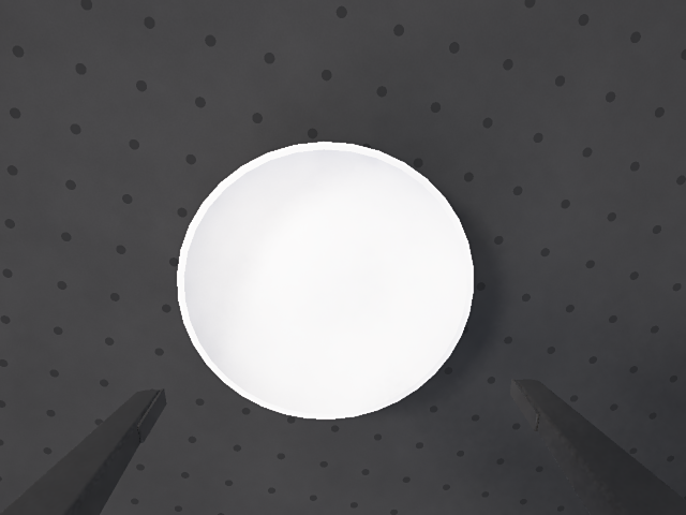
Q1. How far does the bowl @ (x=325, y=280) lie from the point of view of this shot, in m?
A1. 0.224

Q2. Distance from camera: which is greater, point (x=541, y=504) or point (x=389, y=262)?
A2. point (x=541, y=504)

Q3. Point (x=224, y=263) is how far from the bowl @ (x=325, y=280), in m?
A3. 0.052

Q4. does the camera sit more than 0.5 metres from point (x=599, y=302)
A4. nope

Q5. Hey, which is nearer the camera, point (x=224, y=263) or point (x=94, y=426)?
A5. point (x=224, y=263)

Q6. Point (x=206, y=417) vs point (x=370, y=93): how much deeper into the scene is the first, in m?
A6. 0.049

